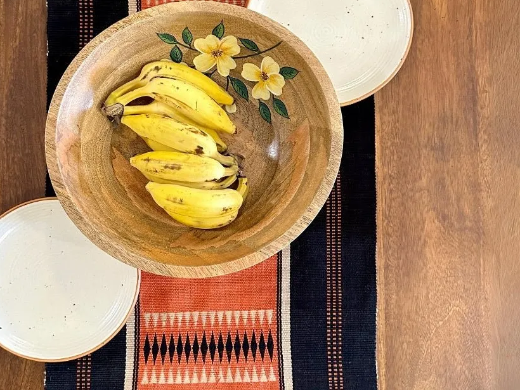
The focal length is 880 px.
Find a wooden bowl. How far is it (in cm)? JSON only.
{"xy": [261, 143], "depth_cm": 92.6}
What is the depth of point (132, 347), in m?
1.036
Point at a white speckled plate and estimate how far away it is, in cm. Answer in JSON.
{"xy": [47, 285], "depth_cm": 101.1}
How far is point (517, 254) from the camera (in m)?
1.052
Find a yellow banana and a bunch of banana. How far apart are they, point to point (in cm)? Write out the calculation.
Yellow banana: at (185, 97), depth ~ 88.4 cm
Bunch of banana: at (183, 143), depth ~ 88.0 cm
Difference across the image ~ 4.5 cm
Depth difference = 88.4 - 88.0 = 0.4 cm
Distance = sqrt(difference across the image**2 + depth difference**2) = sqrt(4.5**2 + 0.4**2) = 4.5 cm
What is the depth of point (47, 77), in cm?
102.8
